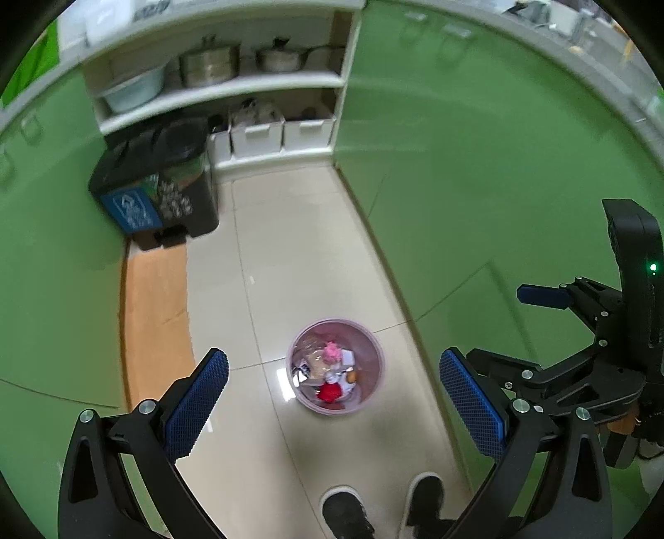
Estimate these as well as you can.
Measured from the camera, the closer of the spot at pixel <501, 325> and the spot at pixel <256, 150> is the spot at pixel <501, 325>.
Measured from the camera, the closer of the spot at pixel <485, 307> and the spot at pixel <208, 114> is the spot at pixel <485, 307>.
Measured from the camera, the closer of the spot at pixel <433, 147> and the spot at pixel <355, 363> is the spot at pixel <433, 147>.
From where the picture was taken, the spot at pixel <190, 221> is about 29.7in away.
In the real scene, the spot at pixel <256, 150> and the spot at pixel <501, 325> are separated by 40.2in, point to point.
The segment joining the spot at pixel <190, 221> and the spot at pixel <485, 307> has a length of 35.0in.
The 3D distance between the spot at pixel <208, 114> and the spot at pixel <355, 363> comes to 44.4in.
